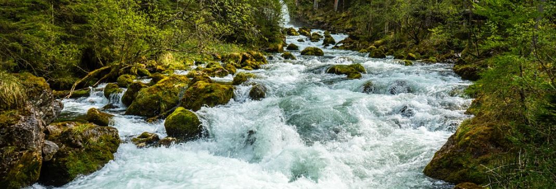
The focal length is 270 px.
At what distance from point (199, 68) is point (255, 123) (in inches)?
379

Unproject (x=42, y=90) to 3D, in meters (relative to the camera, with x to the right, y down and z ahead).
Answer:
(-4.97, -0.09, 5.69)

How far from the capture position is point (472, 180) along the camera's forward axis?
14.5 ft

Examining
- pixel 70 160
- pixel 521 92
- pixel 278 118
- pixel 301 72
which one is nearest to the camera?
pixel 521 92

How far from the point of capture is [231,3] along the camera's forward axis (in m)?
7.25

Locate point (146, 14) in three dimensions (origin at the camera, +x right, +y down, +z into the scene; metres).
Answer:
(-4.38, -2.65, 8.98)

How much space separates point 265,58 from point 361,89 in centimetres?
1092

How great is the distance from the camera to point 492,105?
4723mm

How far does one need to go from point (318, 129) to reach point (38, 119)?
6445mm

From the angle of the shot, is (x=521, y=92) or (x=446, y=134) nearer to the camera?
(x=521, y=92)

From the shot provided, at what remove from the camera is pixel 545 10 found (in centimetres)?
321

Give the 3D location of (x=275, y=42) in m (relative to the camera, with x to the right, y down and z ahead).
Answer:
(-0.24, -5.27, 27.28)

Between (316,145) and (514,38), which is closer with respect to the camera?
(514,38)

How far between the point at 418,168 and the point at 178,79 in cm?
940

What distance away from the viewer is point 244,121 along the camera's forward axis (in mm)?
8406

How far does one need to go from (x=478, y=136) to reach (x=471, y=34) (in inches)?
585

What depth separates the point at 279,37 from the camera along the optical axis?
2822cm

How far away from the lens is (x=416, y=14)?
2402 centimetres

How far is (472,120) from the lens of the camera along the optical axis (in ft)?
18.4

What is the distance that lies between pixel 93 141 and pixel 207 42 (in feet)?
13.6

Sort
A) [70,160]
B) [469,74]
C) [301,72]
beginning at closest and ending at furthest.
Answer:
[70,160]
[469,74]
[301,72]

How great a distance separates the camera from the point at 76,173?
5.15 m

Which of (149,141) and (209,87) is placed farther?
(209,87)
